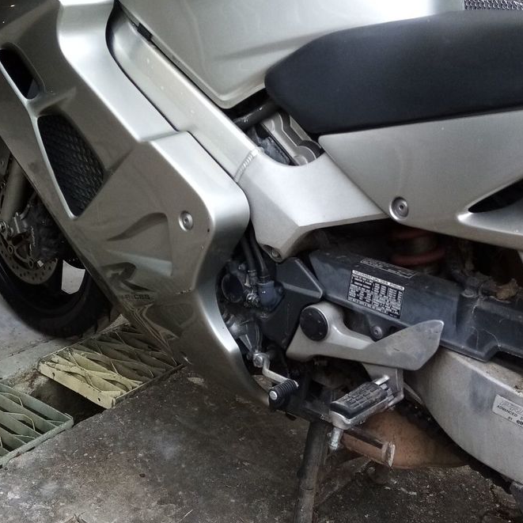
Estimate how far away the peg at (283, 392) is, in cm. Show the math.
Edges: (293, 380), (271, 409)
Real size ≈ 5.4 cm
Size in pixels = √((293 − 271)² + (409 − 380)²) = 36 px
Focal length ≈ 760 px
Depth = focal length × real size / size in pixels = 760 × 5.4 / 36 = 114.0 cm
